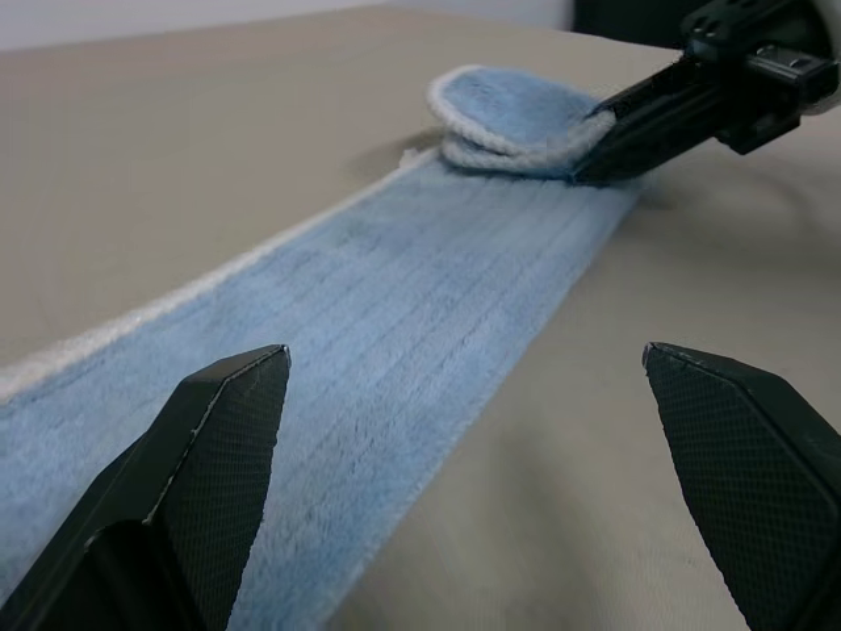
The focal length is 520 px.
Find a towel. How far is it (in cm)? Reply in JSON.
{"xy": [513, 121], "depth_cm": 27.5}
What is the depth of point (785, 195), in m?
0.265
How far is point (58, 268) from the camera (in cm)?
19.1
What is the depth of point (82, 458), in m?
0.127
